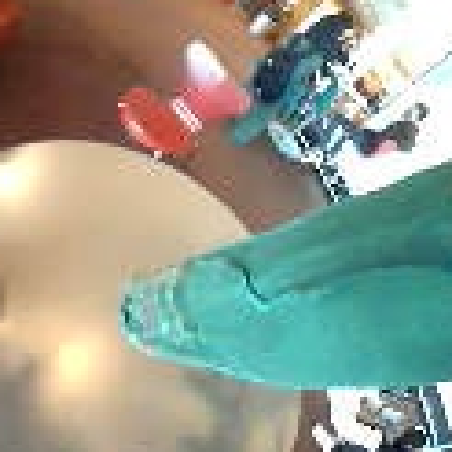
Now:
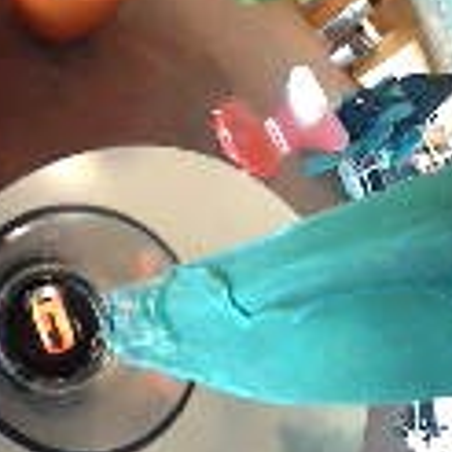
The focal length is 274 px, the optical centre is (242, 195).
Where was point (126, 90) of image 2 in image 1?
[38, 103]
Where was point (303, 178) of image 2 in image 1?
[235, 149]
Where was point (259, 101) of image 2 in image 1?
[175, 84]
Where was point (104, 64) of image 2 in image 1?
[13, 83]
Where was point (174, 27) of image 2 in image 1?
[78, 31]
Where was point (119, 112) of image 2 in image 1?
[34, 125]
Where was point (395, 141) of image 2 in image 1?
[315, 93]
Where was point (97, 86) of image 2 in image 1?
[9, 106]
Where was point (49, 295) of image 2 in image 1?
out of view
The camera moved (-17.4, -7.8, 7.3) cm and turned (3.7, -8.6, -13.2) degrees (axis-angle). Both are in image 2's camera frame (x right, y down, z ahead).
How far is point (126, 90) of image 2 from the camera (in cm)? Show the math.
Match in image 1: (38, 103)
Lens distortion: too large to triangulate
Depth: about 146.9 cm
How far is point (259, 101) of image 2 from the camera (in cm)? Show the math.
Match in image 1: (175, 84)
Lens distortion: too large to triangulate
Depth: about 245.6 cm
